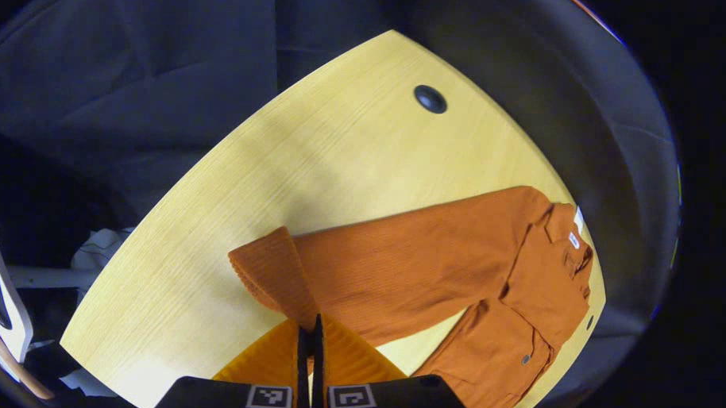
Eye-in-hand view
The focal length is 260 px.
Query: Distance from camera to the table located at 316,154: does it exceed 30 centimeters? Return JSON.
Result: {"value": false}
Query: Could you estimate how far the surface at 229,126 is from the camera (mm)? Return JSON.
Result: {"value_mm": 621}
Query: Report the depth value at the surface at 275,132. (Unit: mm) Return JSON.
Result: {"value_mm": 237}
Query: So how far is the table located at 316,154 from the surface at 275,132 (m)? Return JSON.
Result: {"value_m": 0.050}
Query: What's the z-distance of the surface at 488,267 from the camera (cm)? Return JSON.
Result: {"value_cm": 28.4}
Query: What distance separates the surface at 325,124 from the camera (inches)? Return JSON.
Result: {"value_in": 10.1}
